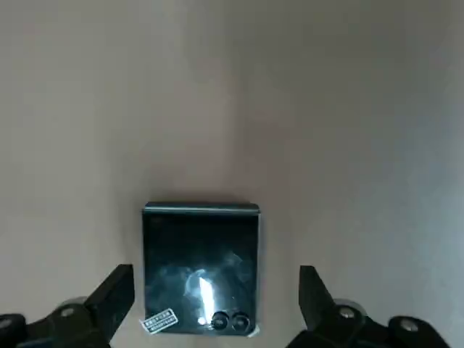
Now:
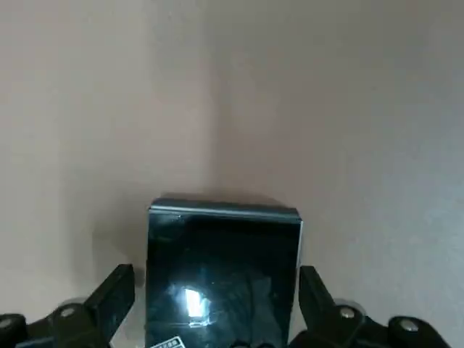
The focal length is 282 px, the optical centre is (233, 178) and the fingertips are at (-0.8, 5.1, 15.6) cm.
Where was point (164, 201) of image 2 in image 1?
[154, 203]
